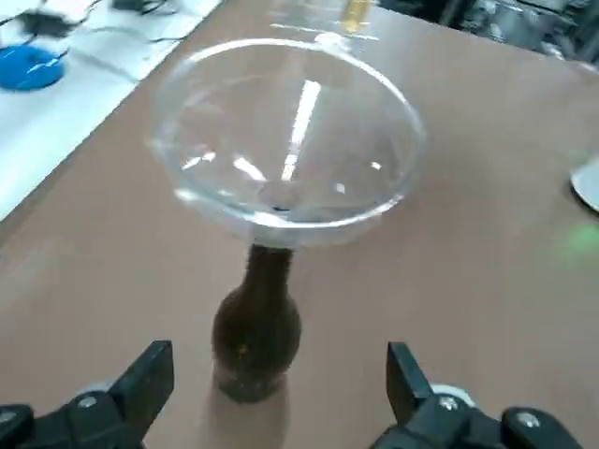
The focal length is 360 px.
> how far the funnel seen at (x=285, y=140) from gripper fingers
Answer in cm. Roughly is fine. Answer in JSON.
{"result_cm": 11}
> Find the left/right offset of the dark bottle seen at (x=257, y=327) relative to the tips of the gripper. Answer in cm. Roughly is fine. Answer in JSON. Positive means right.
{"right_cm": -3}
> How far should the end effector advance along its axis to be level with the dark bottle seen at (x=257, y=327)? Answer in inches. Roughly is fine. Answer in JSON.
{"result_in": 5}
